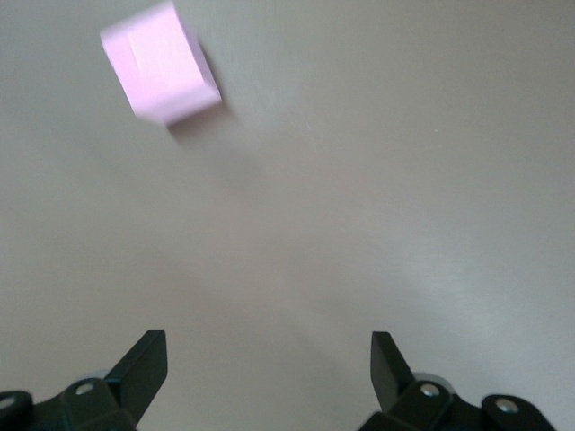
Input: Advance the TCP 5.9 cm along its approach direction: would it remain short of the pink block seen at column 156, row 57? (yes/no)
Output: Yes
Input: Camera frame question: should the TCP go up or down to point at the pink block seen at column 156, row 57?
Output: up
Input: Left/right offset of the pink block seen at column 156, row 57 with respect to the end effector? Use centimetres.
Output: left: 9.3
